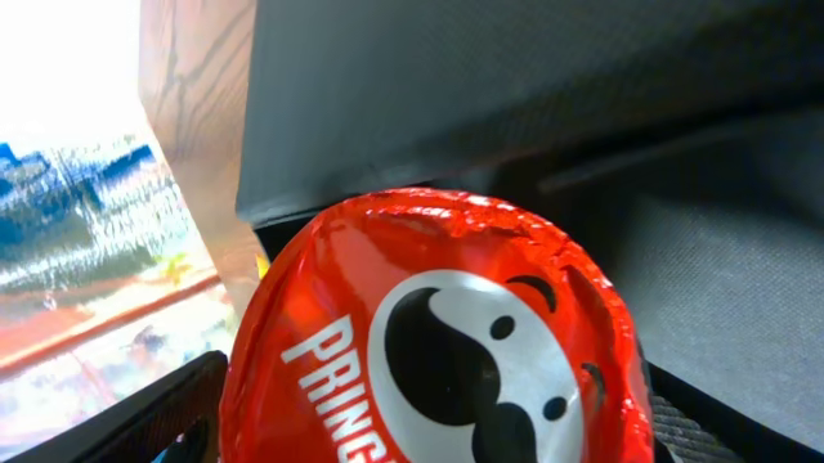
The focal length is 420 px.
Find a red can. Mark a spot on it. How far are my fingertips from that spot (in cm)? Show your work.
Where the fingertips would meet: at (407, 383), depth: about 9.5 cm
Red can: at (435, 345), depth: about 7.9 cm
Ahead = object depth - fingertip depth = 7.9 - 9.5 = -1.6 cm
Right of the fingertips: about 0.5 cm
Down from the fingertips: about -1.3 cm
Total distance = sqrt(ahead^2 + right^2 + down^2) = sqrt((-1.6)^2 + 0.5^2 + (-1.3)^2) = 2.1 cm
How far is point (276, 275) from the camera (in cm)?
8.6
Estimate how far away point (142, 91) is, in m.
0.61
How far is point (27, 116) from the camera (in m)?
0.77
